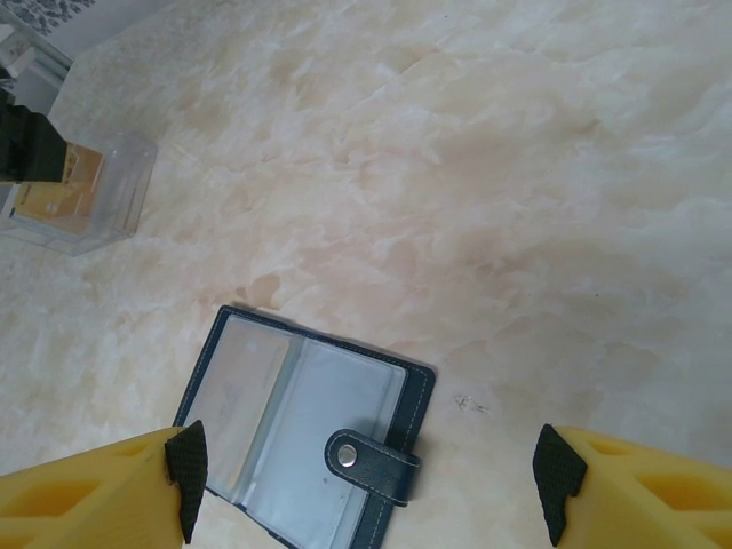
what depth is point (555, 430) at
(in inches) About 3.4in.
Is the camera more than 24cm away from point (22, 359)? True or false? true
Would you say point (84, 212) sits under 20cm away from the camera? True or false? false
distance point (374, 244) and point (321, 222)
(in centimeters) 4.8cm
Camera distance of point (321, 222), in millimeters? Maybe 300mm.
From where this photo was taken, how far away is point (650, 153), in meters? Close to 0.210m.
